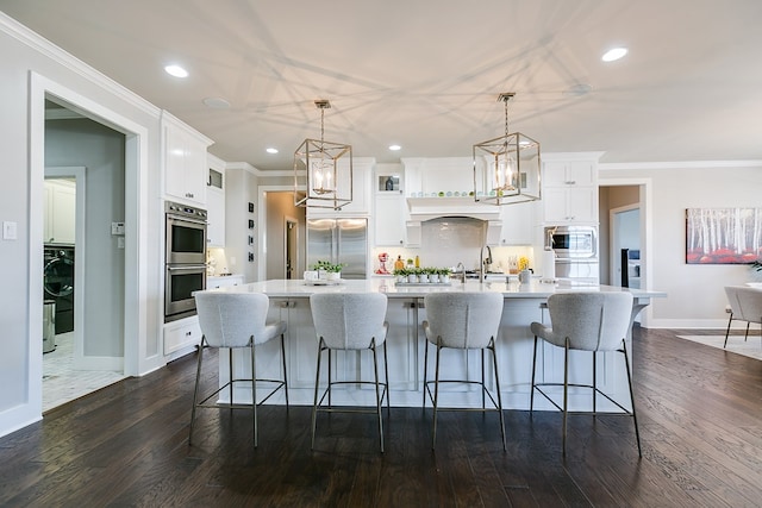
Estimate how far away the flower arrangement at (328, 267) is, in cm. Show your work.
Edges: (313, 265), (343, 269)
Physical span: about 27.4 cm
Apparent span = sqrt((343 - 313)^2 + (269 - 265)^2) = 30 px
Focal length: about 360 px
Distance from the camera = focal length * physical span / apparent span = 360 * 27.4 / 30 = 328.8 cm
